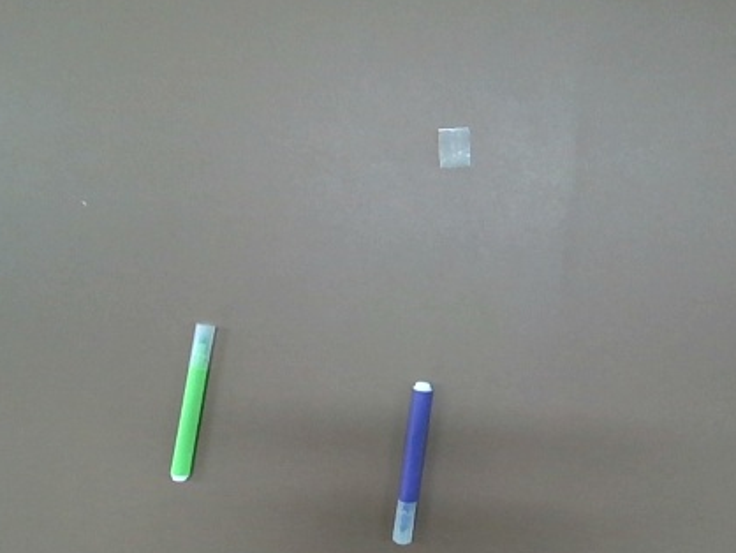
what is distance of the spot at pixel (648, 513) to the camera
It's roughly 512 millimeters from the lens.
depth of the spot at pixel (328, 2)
550 millimeters or so.
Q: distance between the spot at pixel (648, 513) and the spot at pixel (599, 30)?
About 375 millimeters, straight-line.
